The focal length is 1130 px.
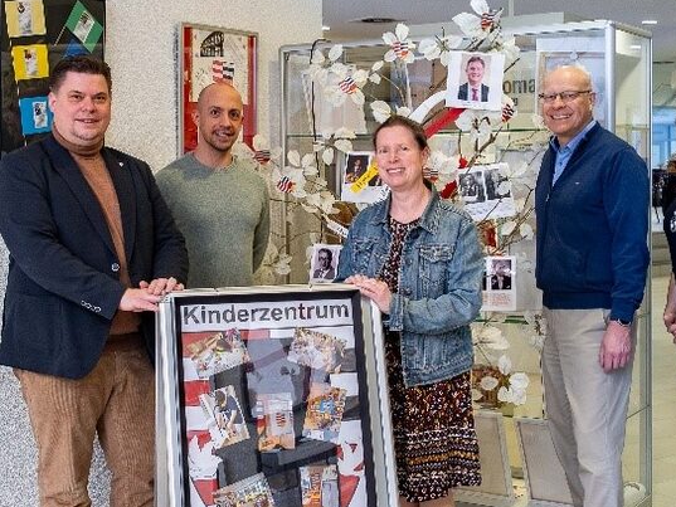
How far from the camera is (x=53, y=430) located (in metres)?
3.01

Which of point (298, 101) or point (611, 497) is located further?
point (298, 101)

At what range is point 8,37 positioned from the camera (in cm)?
330

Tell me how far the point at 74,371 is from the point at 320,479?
2.29 feet

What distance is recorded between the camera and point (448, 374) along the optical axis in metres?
3.03

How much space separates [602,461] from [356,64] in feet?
5.60

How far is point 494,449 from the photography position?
168 inches

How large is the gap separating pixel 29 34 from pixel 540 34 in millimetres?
1807

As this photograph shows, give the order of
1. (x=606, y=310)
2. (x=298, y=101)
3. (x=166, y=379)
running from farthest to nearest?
(x=298, y=101), (x=606, y=310), (x=166, y=379)

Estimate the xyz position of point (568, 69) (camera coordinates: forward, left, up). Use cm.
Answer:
(352, -69, 56)

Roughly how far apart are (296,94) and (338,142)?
1.45 ft

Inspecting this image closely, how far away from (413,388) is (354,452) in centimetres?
26

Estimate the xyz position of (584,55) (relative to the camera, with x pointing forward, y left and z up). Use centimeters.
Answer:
(406, -85, 69)

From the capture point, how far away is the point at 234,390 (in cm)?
284

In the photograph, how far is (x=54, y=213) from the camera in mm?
2969

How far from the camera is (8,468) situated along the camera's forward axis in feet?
11.1

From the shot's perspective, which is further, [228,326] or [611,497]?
[611,497]

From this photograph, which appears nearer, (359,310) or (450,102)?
(359,310)

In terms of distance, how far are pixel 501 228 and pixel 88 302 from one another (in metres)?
1.70

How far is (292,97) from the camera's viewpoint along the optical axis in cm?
448

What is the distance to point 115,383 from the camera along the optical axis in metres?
3.19

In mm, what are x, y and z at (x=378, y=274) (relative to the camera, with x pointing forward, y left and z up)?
(3076, -106, -58)

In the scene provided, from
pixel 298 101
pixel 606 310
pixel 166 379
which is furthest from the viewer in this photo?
pixel 298 101
